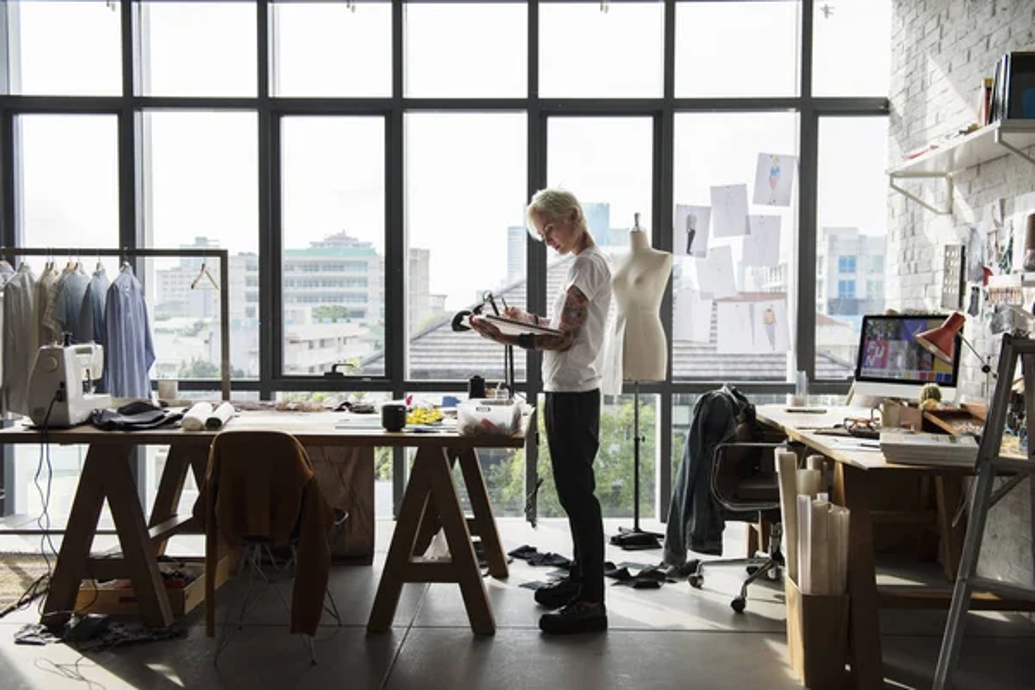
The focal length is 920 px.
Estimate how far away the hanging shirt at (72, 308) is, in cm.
486.3
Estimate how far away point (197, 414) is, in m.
3.605
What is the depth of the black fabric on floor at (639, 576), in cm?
425.0
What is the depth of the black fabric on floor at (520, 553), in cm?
468.8
